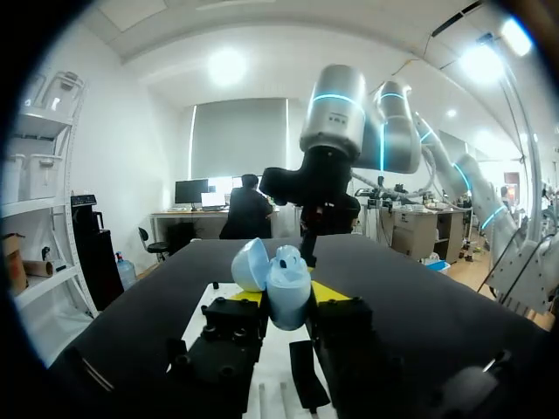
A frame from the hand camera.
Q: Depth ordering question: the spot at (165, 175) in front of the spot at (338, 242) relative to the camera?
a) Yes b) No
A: b) No
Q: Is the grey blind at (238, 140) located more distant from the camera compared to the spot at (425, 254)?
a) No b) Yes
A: b) Yes
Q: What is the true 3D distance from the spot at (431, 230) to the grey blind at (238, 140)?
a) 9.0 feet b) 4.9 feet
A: a) 9.0 feet
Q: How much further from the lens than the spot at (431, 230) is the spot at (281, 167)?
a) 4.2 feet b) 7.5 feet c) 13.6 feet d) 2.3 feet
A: a) 4.2 feet
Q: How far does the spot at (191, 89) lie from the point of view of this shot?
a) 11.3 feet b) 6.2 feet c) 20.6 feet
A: b) 6.2 feet
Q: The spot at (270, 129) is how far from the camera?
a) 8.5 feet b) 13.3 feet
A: a) 8.5 feet
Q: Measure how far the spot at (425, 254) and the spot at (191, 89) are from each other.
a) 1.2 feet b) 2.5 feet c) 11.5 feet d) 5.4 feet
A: c) 11.5 feet
